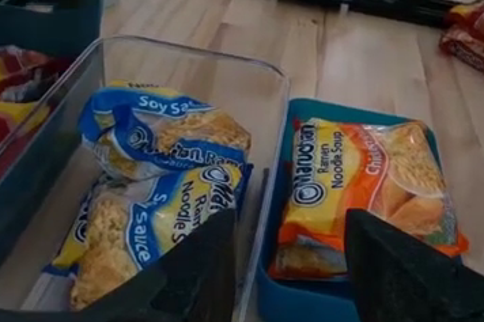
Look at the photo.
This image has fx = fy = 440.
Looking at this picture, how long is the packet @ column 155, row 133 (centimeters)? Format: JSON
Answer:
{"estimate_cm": 11.4}
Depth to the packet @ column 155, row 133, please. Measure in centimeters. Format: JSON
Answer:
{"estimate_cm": 29.8}
